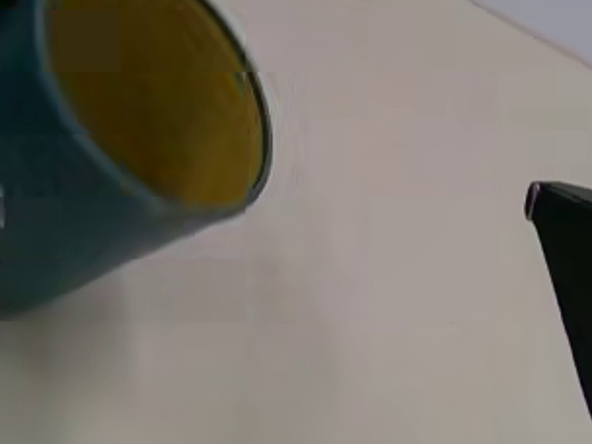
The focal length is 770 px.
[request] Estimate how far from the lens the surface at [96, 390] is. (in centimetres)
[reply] 23.0
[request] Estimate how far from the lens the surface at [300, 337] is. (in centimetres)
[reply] 27.8
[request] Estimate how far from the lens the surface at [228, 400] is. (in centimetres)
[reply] 24.5
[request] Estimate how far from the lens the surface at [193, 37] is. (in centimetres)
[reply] 22.3
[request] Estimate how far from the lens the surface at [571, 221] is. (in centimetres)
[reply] 9.6
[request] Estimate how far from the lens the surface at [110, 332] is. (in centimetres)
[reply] 24.7
